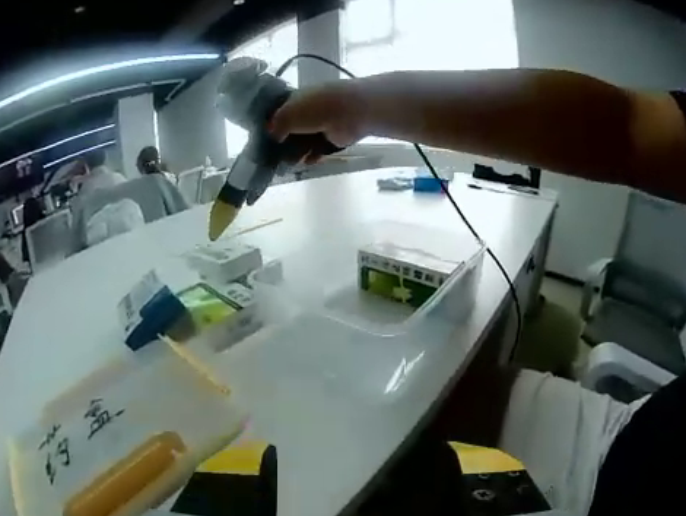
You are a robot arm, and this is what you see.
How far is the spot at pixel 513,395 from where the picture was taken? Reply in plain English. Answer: Estimated at 349 mm.
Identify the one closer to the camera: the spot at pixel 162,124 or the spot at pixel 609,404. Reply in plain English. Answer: The spot at pixel 609,404 is in front.
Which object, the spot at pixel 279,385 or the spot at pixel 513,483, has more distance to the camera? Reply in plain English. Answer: Looks like the spot at pixel 279,385.
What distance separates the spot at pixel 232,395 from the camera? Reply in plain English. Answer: It's 226 mm away.
